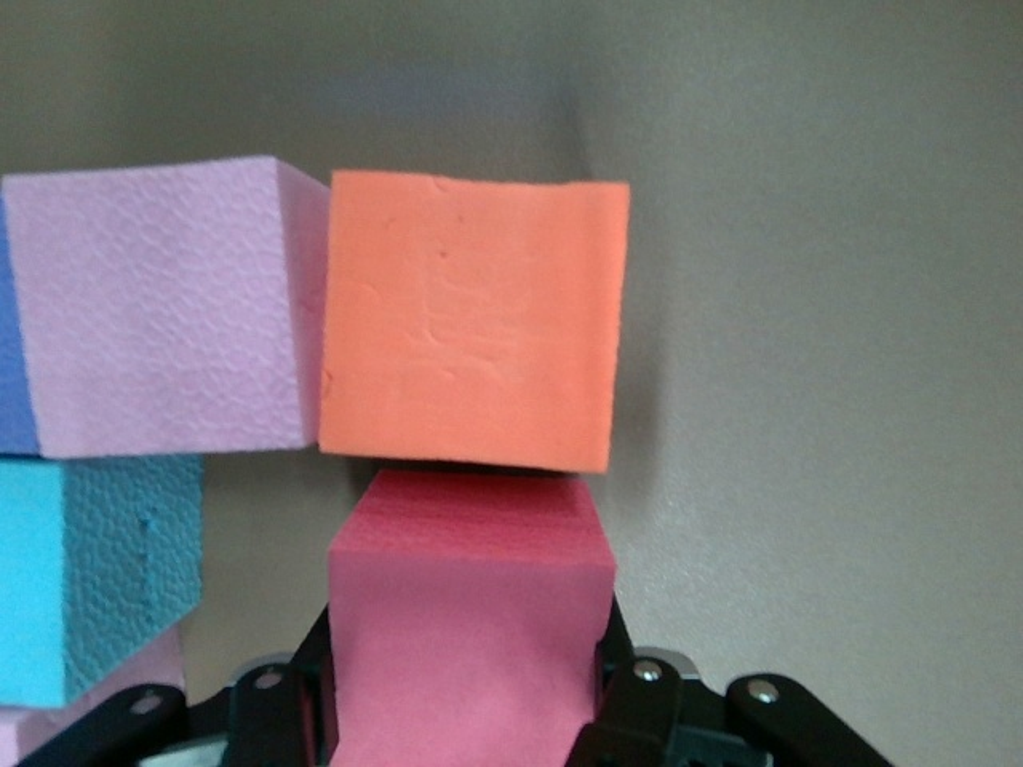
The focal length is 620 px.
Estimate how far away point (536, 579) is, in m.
0.119
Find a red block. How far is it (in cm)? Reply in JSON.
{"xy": [473, 639], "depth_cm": 12.2}
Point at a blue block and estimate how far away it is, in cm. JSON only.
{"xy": [90, 568], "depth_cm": 14.9}
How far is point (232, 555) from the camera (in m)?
0.197
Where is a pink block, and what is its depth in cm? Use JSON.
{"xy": [160, 312], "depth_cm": 12.5}
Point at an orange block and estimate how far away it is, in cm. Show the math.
Position in the image: (473, 329)
Edge pixels: (324, 313), (619, 328)
Apparent size = √((619 − 324)² + (328 − 313)²) = 295 px
True size ≈ 6.1 cm
Distance = focal length × true size ÷ apparent size = 620 × 6.1 ÷ 295 = 12.8 cm
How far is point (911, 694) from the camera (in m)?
0.186
